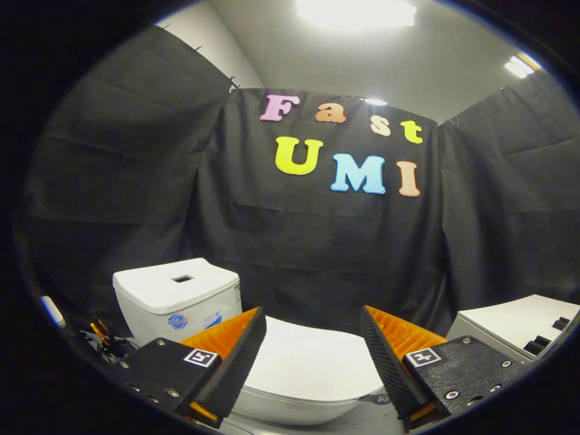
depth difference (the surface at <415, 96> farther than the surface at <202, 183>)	74.9 centimetres
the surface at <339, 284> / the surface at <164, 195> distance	113.3 centimetres
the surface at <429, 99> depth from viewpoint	181.8 centimetres
